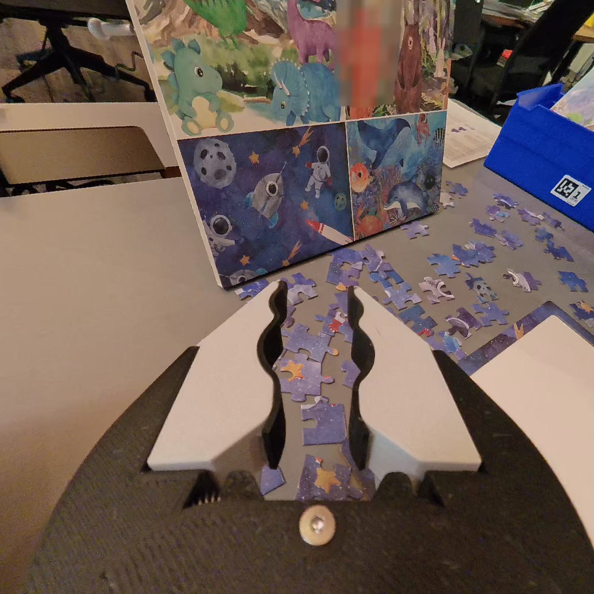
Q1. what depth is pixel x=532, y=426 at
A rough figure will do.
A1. 9 inches.

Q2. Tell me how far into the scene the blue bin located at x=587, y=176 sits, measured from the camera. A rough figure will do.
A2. 16 inches.

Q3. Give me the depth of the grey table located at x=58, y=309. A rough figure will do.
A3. 10 inches.

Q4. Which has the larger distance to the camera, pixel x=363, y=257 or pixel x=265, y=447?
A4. Pixel x=363, y=257.

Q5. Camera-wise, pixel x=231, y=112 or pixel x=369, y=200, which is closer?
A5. Pixel x=231, y=112.

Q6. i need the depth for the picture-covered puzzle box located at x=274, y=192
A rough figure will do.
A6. 11 inches.

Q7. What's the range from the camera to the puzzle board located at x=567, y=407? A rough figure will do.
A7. 10 inches.

